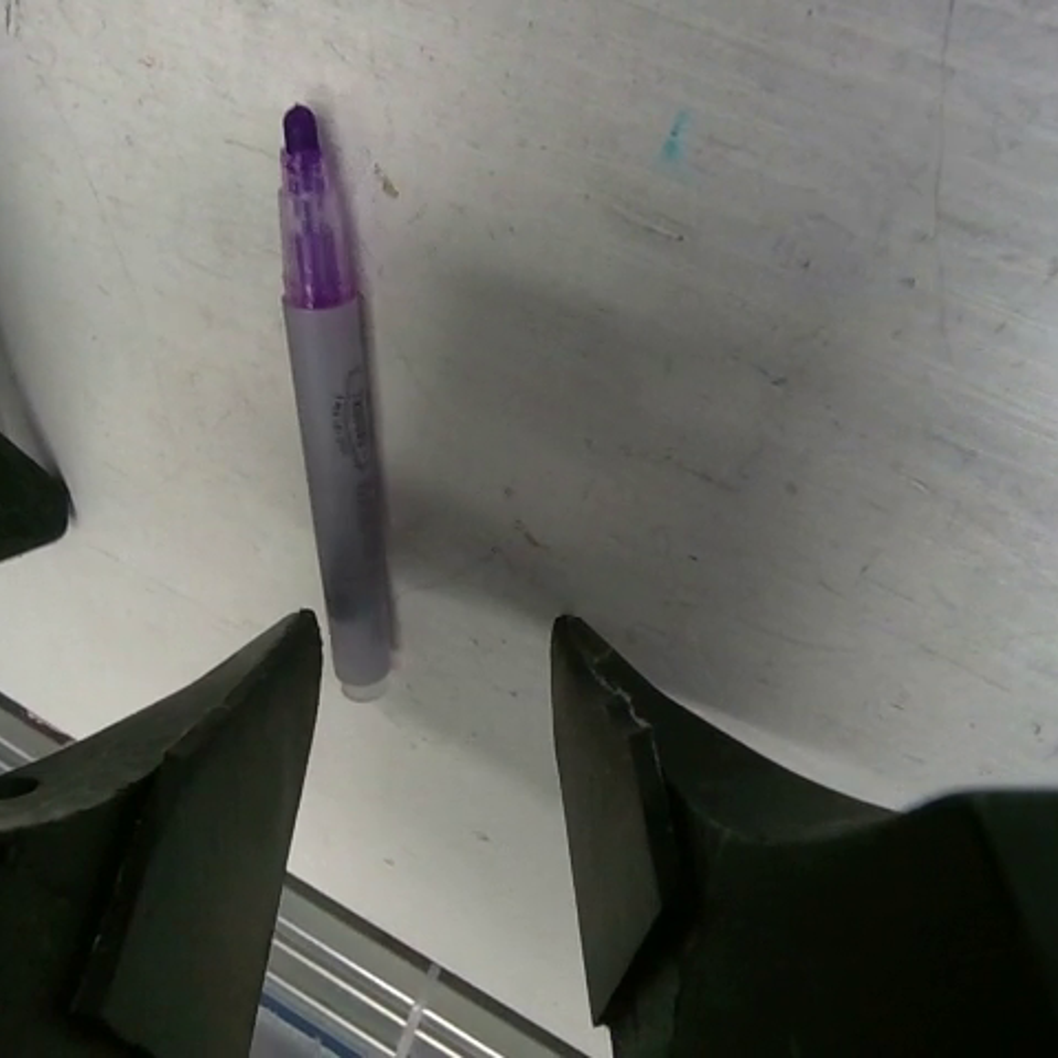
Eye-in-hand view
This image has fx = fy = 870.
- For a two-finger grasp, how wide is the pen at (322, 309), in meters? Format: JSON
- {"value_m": 0.012}
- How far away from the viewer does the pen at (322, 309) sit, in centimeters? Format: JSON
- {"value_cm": 12.7}
